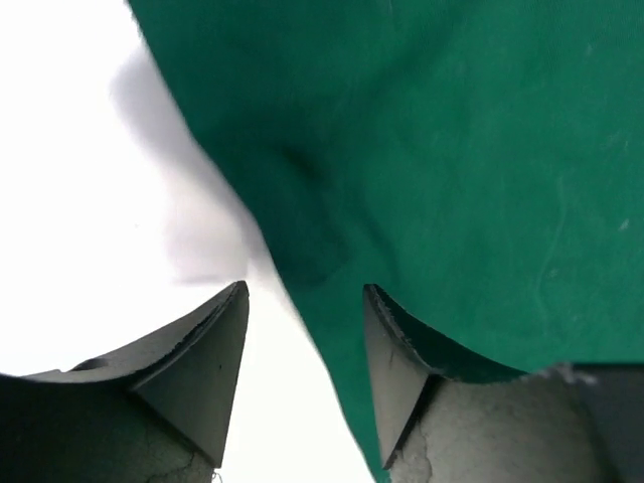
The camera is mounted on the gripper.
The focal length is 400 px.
Q1. How far is the cloth at (439, 151) displaced sideways from the gripper fingers, in cm?
A1. Roughly 4.9 cm to the right.

Q2. What is the depth gap between the gripper fingertips and the cloth at (439, 151), along the approach direction only, in cm?
A2. Around 4.1 cm forward.

